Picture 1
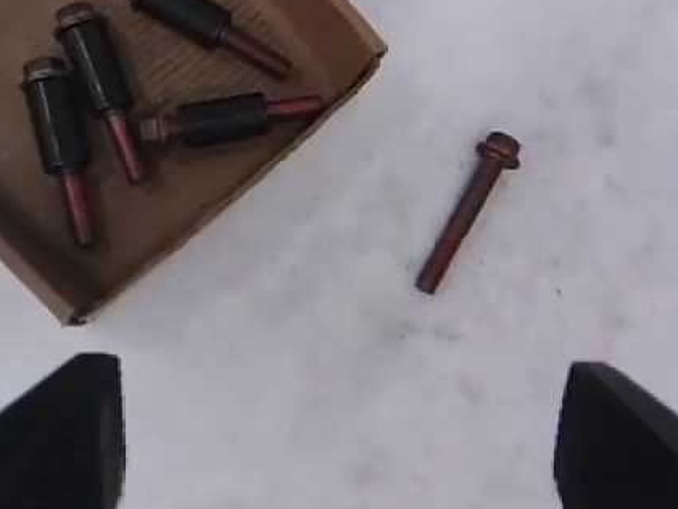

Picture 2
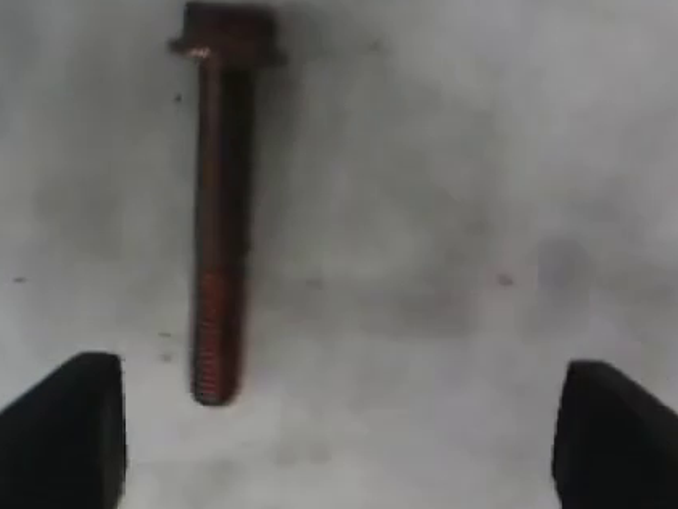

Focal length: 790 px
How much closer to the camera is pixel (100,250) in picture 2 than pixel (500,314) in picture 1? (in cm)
17.9

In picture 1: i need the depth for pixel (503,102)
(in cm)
34.6

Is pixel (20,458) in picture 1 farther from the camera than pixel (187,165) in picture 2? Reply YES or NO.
NO.

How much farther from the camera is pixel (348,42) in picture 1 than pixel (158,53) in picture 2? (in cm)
15.3

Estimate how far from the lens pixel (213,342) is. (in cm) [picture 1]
31.4

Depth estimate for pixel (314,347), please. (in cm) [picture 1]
32.1

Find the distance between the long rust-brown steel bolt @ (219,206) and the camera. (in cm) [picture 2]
14.5

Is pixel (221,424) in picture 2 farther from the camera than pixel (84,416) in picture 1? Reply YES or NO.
YES.

